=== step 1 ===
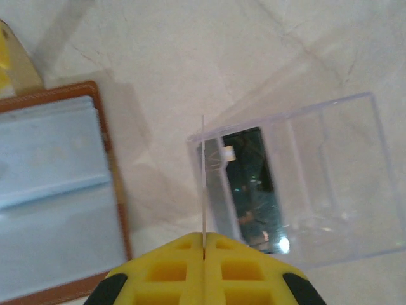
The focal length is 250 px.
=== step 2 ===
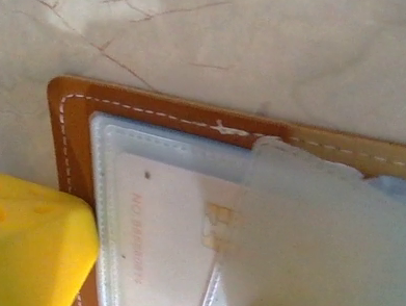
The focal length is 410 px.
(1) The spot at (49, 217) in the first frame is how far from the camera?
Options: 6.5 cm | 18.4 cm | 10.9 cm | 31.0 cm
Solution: 18.4 cm
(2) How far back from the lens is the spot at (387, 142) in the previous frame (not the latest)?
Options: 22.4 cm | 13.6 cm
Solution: 22.4 cm
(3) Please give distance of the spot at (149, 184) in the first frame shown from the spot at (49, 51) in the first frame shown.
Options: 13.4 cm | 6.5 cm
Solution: 13.4 cm
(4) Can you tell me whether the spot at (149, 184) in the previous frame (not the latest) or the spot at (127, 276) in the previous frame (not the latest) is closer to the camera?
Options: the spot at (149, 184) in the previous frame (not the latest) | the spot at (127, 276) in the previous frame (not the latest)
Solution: the spot at (127, 276) in the previous frame (not the latest)
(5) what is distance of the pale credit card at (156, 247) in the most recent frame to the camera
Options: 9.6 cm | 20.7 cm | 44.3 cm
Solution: 9.6 cm
